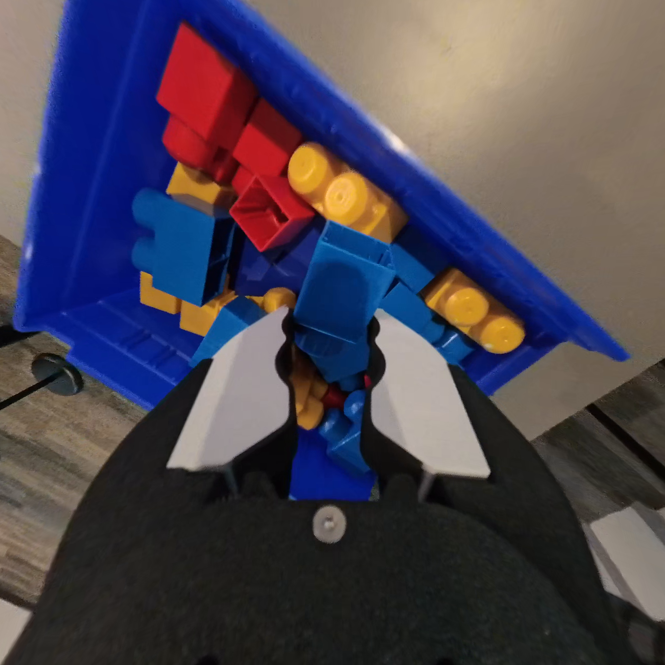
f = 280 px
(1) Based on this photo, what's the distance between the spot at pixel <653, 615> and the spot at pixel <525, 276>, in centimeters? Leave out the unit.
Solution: 175.3
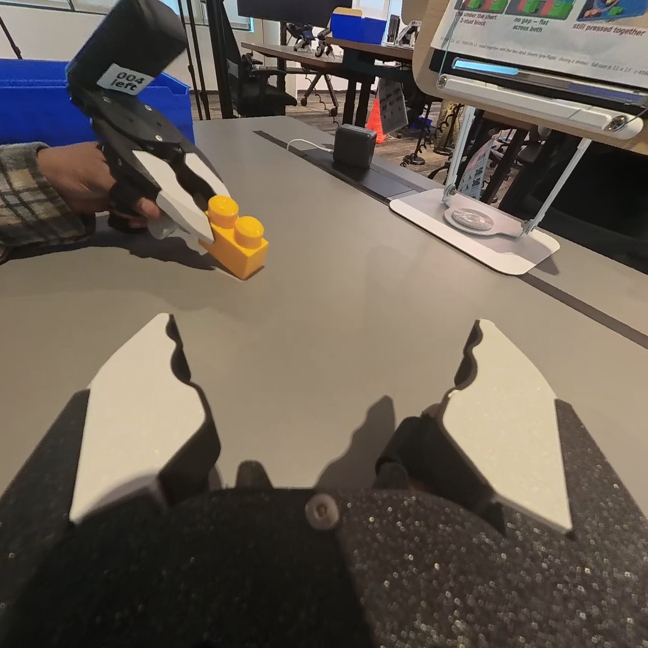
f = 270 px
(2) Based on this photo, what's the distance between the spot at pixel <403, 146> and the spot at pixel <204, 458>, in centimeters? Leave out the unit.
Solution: 413.6
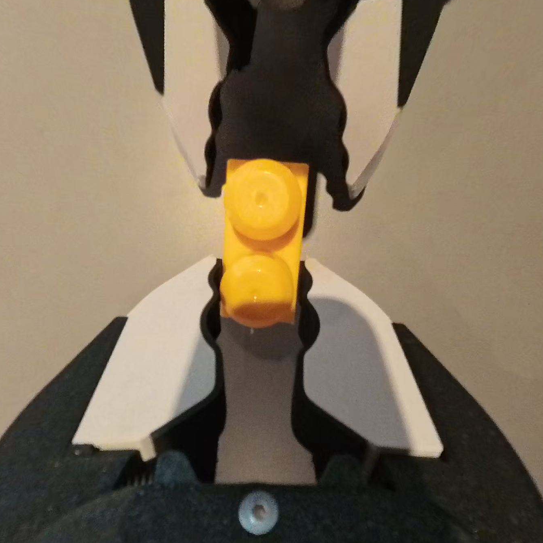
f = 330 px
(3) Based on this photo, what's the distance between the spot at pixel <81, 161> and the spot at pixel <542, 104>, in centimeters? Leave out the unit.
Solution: 28.4
